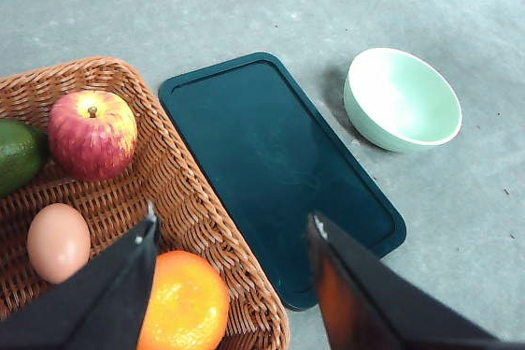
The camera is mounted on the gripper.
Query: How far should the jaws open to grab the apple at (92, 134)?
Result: ~0.069 metres
